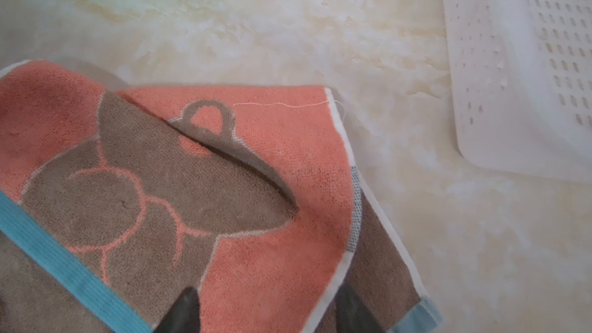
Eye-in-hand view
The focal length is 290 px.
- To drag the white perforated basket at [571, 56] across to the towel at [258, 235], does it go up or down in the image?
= down
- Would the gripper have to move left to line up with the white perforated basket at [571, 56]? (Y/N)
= N
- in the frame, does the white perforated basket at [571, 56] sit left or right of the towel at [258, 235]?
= right
